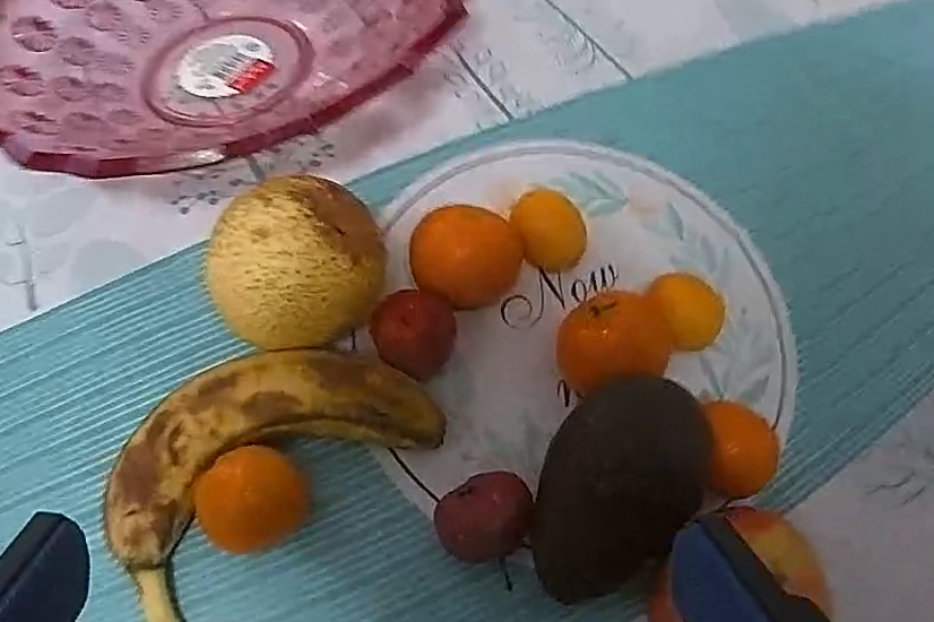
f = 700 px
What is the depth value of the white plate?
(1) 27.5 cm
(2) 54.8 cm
1
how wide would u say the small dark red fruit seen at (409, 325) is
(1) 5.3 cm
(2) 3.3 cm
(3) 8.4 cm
2
